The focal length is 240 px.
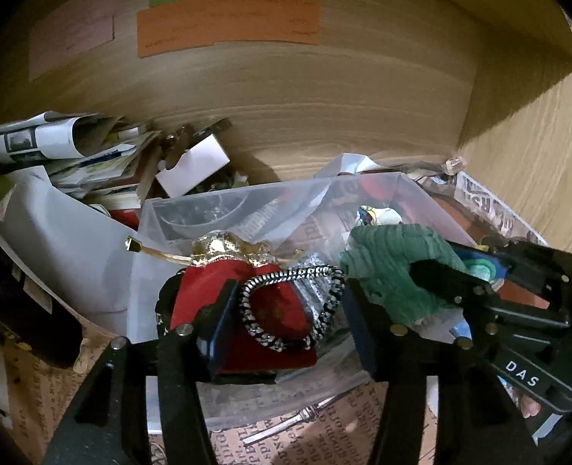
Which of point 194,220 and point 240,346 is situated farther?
point 194,220

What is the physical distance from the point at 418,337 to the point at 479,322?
0.045 meters

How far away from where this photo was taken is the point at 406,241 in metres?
0.131

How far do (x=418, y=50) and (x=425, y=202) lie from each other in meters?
0.238

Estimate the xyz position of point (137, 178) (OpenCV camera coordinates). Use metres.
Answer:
(-0.130, -0.046, 0.172)

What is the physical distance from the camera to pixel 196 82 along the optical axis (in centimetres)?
21.1

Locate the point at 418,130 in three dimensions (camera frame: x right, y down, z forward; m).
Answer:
(0.222, -0.170, 0.322)

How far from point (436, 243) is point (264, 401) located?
155mm

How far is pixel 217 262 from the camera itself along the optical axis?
13.8 cm

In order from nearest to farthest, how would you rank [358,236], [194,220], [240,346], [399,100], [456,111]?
1. [240,346]
2. [358,236]
3. [194,220]
4. [399,100]
5. [456,111]

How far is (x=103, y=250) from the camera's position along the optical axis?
0.518 ft

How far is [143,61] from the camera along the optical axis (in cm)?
17.1

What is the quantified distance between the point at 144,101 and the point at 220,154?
0.126 metres

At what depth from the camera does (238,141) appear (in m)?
0.276

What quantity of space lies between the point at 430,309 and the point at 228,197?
0.174 metres

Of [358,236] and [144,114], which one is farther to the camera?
[144,114]

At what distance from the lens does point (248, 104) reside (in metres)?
0.247

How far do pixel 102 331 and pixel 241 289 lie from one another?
13.5 centimetres

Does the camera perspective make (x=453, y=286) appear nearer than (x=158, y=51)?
Yes

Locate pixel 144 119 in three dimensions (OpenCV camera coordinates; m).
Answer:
(-0.169, -0.132, 0.219)

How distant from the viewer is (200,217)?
21.3cm

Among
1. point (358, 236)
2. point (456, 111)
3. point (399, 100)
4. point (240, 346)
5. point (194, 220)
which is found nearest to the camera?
point (240, 346)

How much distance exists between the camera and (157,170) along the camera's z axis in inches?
8.26
